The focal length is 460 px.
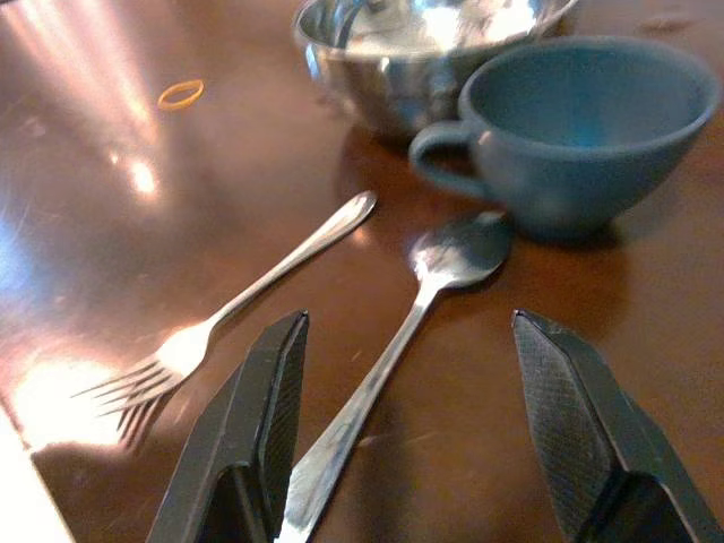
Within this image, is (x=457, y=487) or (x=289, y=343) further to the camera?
(x=457, y=487)

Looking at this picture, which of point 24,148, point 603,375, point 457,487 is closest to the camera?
point 603,375

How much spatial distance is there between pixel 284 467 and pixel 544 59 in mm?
231

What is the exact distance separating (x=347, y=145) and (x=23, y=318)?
218mm

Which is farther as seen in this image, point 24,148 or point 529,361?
point 24,148

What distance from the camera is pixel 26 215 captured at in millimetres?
328

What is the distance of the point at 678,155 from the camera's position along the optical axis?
17.4 centimetres

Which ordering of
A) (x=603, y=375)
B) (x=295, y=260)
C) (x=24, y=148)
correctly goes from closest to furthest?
(x=603, y=375)
(x=295, y=260)
(x=24, y=148)

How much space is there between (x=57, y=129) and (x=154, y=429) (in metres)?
0.36

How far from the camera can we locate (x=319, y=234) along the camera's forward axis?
25.3 centimetres

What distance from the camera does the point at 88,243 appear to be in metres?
0.29

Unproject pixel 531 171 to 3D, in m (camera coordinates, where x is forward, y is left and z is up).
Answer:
(0.185, -0.068, 0.037)

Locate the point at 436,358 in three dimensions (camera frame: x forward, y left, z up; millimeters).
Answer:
(191, -31, -39)

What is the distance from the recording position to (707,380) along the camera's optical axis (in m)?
0.17

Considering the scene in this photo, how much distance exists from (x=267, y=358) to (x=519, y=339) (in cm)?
5.8

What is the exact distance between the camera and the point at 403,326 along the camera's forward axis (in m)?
0.20

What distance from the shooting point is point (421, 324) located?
203 mm

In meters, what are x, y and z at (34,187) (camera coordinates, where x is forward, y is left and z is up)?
(0.356, 0.253, 0.059)

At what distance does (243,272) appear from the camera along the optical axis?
0.24m

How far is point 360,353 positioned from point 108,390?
0.12 m

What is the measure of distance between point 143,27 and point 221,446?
2.190 feet

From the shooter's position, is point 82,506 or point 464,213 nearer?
point 82,506

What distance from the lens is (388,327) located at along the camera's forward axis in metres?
0.20
